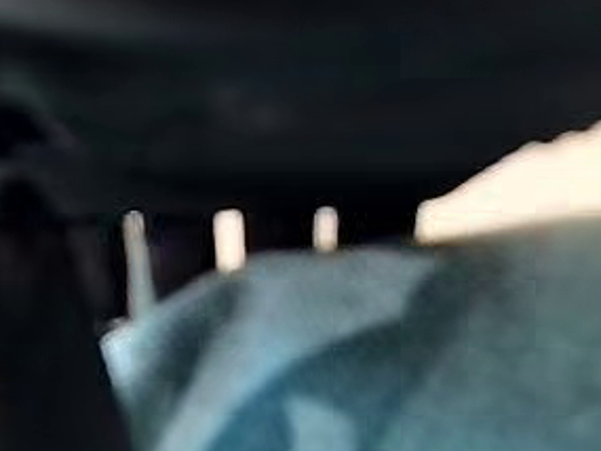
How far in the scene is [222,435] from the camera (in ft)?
0.319

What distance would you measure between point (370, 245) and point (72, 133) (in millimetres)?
58

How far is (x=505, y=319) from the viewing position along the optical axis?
0.103 meters

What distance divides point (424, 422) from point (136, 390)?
0.154 ft

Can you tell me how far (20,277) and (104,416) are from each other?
0.020 meters

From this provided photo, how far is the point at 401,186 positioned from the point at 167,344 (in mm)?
52

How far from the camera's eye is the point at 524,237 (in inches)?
4.28

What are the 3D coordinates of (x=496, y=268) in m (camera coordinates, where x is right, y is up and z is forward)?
(0.032, -0.007, 0.105)

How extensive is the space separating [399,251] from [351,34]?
5.6cm

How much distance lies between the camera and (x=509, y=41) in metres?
0.056

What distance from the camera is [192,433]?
9.8cm

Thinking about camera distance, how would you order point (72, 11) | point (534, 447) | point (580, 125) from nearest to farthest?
point (72, 11)
point (580, 125)
point (534, 447)

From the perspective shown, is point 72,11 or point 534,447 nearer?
point 72,11

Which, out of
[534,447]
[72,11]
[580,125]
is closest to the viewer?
[72,11]

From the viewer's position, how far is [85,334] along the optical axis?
6.6 cm

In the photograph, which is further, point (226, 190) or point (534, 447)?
point (534, 447)

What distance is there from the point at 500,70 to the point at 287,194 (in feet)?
0.085

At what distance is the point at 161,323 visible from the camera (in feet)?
0.347

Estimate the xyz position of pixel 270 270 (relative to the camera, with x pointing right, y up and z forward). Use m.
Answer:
(-0.005, -0.007, 0.103)

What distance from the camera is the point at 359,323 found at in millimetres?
100

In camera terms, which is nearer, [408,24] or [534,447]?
[408,24]

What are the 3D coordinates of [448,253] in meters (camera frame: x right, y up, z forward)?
(0.024, -0.005, 0.105)

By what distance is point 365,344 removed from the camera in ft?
0.328
